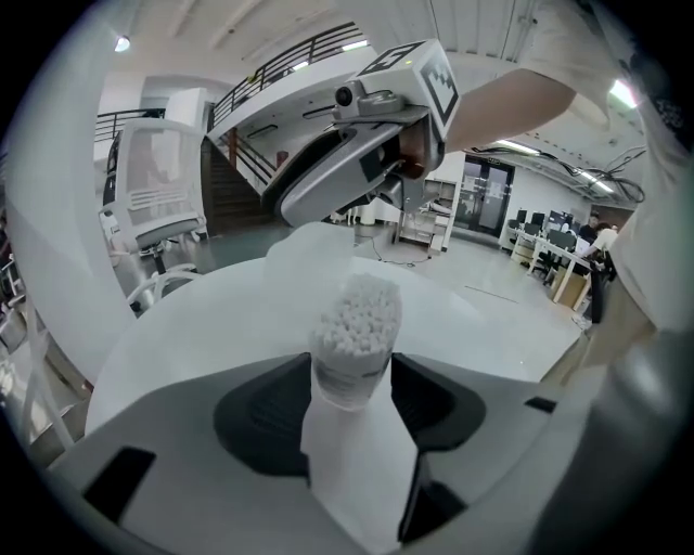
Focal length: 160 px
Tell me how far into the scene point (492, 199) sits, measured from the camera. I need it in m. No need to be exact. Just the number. 3.27
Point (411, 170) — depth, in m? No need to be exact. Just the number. 0.12
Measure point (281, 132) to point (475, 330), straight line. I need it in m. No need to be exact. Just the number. 5.02
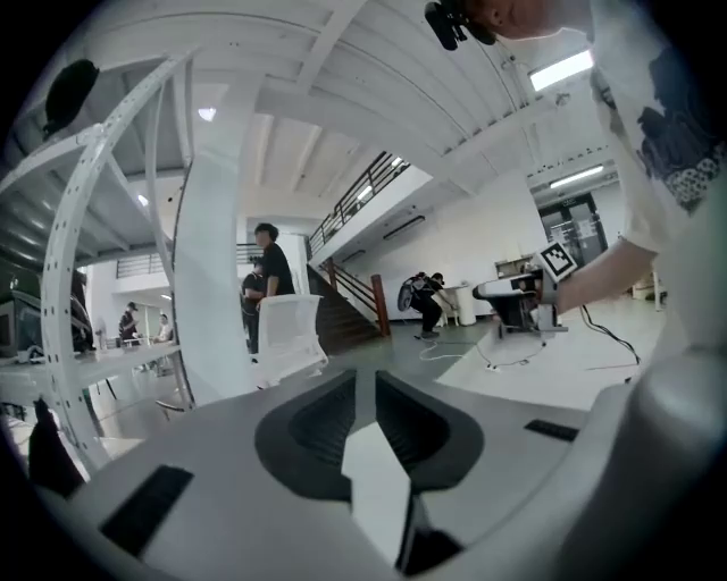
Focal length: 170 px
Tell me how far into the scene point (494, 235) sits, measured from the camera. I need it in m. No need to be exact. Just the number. 2.72
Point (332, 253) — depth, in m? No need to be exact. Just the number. 4.87
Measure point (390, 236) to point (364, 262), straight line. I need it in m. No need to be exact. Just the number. 1.39
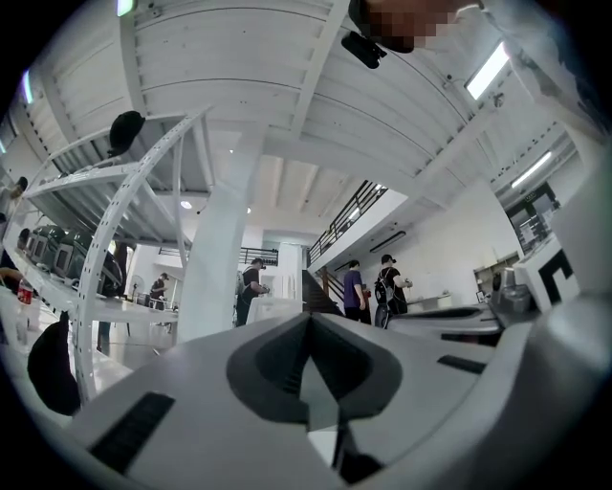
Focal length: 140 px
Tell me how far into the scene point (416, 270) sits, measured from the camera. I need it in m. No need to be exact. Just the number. 2.98
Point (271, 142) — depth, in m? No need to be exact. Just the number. 1.32
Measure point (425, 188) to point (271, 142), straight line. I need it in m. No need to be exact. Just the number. 2.70
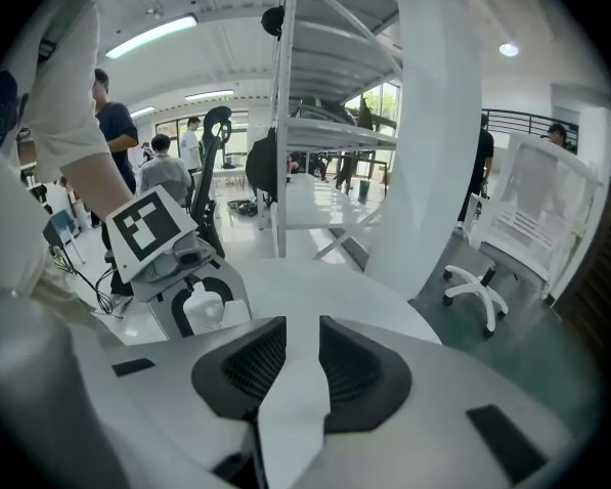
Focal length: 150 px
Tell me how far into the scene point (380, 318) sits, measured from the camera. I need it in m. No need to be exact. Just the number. 0.25
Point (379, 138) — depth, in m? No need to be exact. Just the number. 0.54
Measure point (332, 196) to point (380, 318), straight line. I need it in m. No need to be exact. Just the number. 1.04
